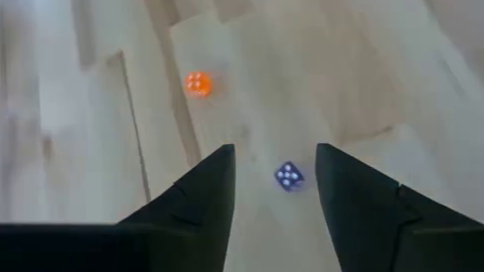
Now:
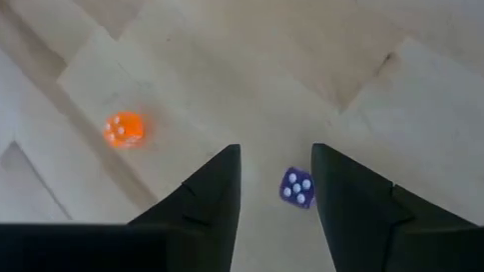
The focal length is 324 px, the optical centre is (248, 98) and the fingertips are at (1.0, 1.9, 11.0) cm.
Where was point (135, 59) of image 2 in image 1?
[227, 43]
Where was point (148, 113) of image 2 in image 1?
[217, 81]
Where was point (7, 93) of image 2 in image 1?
[132, 18]
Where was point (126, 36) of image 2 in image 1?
[229, 24]
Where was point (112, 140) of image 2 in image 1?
[188, 87]
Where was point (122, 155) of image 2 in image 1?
[187, 100]
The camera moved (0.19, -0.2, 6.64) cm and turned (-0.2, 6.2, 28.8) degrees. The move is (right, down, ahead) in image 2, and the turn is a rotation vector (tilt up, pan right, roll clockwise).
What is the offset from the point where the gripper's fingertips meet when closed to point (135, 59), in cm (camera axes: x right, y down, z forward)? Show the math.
Same point in image 1: (227, 43)
Lens distortion: small
With the camera's turn undone = (227, 43) rotated by (0.2, -6.2, -28.8) degrees = (168, 67)
Parallax in x = 168 − 135 = 33 px
Pixels from centre = 168 − 248 = -80 px
Depth = (focal length × move right − pixels from centre × move ahead) / parallax = (324 × 0.19 − (-80) × 6.64) / 33 = (61.56 − (-531.2)) / 33 = 592.76 / 33 = 18.0 cm
Right of the camera = (x − centre x) × depth / focal length = (135 − 248) × 18.0 / 324 = -6.3 cm
Down from the camera = (y − centre y) × depth / focal length = (59 − 98) × 18.0 / 324 = -2.2 cm
From the fingertips = (right, down, depth) − fingertips = (-6.3, -2.2, 18.0) − (1.0, 1.9, 11.0) = (-7.3, -4.1, 7.0) cm
Is that point where the fingertips would close? no
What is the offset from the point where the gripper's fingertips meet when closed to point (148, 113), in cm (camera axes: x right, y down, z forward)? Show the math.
Same point in image 1: (217, 81)
Lens distortion: small
With the camera's turn undone = (217, 81) rotated by (0.2, -6.2, -28.8) degrees = (178, 106)
Parallax in x = 178 − 148 = 30 px
Pixels from centre = 178 − 248 = -70 px
Depth = (focal length × move right − pixels from centre × move ahead) / parallax = (324 × 0.19 − (-70) × 6.64) / 30 = (61.56 − (-464.8)) / 30 = 526.36 / 30 = 17.5 cm
Right of the camera = (x − centre x) × depth / focal length = (148 − 248) × 17.5 / 324 = -5.4 cm
Down from the camera = (y − centre y) × depth / focal length = (113 − 98) × 17.5 / 324 = 0.8 cm
From the fingertips = (right, down, depth) − fingertips = (-5.4, 0.8, 17.5) − (1.0, 1.9, 11.0) = (-6.4, -1.1, 6.5) cm
Is that point where the fingertips would close? no
